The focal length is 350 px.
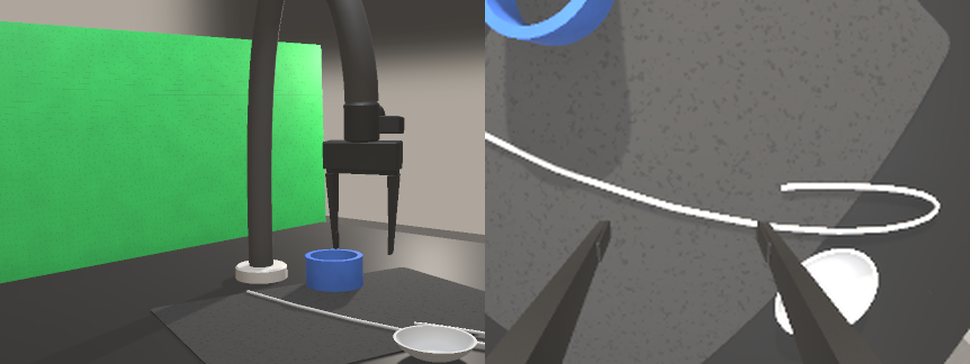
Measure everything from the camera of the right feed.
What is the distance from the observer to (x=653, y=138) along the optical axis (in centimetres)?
23.9

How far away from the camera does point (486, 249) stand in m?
0.254

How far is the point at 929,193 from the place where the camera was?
276 millimetres

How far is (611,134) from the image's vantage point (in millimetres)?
235

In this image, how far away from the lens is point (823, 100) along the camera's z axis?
0.242 m

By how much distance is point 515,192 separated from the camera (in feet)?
0.791

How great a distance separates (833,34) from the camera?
23.0 centimetres

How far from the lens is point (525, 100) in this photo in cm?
22.2

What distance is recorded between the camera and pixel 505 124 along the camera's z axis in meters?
0.225
